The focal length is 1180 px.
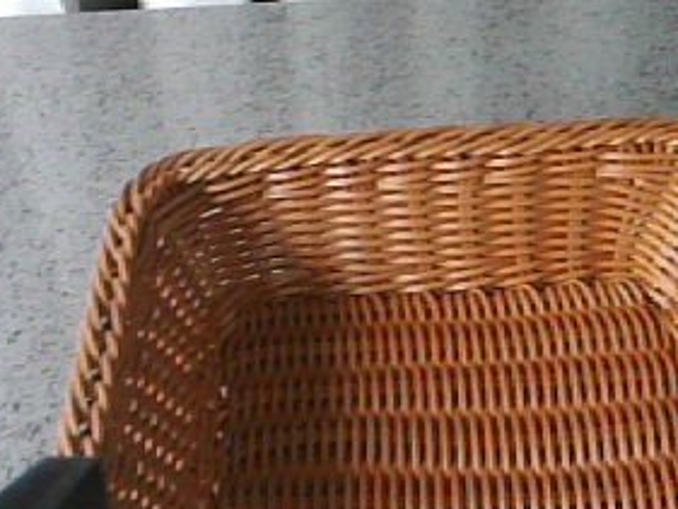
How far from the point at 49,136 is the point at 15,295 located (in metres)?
0.107

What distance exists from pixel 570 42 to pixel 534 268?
198mm

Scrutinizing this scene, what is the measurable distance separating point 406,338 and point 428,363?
0.051 feet

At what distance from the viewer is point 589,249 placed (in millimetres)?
469

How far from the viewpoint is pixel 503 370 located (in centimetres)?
44.1

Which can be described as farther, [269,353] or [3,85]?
[3,85]

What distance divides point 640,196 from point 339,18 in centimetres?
25.1

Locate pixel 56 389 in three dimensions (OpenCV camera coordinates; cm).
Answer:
(-10.7, 5.2, 47.3)

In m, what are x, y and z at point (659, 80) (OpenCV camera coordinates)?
(0.163, -0.089, 0.589)

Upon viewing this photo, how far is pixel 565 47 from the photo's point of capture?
0.618 metres

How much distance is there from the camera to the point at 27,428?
0.461 metres

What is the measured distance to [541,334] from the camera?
451 mm

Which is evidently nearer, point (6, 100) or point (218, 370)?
point (218, 370)

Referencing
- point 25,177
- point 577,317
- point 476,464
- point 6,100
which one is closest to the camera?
point 476,464

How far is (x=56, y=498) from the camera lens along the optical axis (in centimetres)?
10.0

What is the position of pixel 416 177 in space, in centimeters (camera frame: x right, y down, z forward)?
(3.0, -3.0, 45.9)

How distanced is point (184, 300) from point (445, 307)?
0.100m

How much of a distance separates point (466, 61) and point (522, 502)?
0.935 feet

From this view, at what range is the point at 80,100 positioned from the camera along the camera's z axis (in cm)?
61.1

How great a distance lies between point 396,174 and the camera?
459 mm

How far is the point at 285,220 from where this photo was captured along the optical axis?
46.8 cm

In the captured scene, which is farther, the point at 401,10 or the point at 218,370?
the point at 401,10

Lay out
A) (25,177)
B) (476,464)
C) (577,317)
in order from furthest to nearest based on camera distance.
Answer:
(25,177) → (577,317) → (476,464)
